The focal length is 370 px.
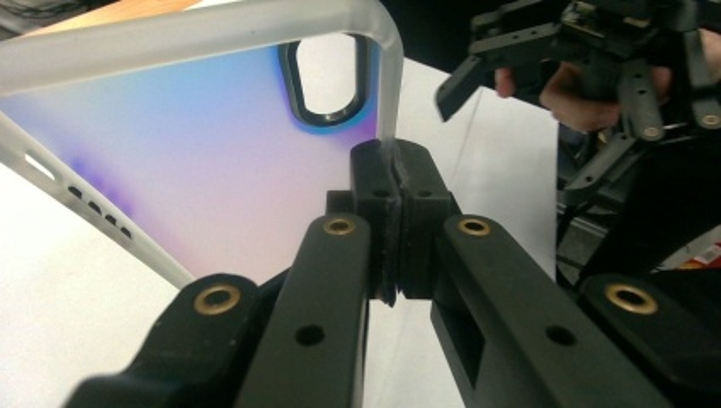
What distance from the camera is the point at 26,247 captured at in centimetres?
23.8

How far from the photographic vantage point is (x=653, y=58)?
195 millimetres

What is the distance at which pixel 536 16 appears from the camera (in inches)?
9.07

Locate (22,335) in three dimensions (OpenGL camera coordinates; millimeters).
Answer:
(-189, -74, -206)

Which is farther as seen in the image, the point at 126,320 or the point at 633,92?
the point at 126,320

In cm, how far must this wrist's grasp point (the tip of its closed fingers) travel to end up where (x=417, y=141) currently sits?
29.9

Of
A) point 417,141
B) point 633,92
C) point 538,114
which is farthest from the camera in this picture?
point 538,114

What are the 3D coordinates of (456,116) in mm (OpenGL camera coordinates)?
(116, 106, -445)

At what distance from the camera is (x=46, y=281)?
0.227 meters

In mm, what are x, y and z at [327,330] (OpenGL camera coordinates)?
(-5, -19, -55)

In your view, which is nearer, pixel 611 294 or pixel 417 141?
pixel 611 294

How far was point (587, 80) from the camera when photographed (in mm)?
227

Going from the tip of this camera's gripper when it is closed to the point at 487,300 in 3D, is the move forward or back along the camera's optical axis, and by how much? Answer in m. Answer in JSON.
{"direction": "back", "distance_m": 0.046}

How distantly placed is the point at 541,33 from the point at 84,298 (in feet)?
1.045

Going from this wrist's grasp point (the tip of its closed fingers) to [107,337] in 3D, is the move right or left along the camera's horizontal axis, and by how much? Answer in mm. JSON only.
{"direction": "left", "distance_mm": 152}

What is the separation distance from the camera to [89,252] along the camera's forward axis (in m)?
0.244

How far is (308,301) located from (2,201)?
310 millimetres

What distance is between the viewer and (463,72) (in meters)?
0.238

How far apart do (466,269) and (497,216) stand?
29.8 centimetres

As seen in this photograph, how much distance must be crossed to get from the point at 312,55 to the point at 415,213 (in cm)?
42.6

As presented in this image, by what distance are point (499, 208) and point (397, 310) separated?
0.158 metres

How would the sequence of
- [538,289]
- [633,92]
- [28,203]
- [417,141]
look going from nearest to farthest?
[538,289] < [633,92] < [28,203] < [417,141]

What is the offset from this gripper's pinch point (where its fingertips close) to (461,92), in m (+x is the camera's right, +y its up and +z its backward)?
(0.062, 0.069, -0.136)

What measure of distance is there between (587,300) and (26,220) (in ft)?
1.067

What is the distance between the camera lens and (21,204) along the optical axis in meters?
0.256

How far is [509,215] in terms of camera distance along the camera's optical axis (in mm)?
351

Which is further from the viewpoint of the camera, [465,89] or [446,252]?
[465,89]
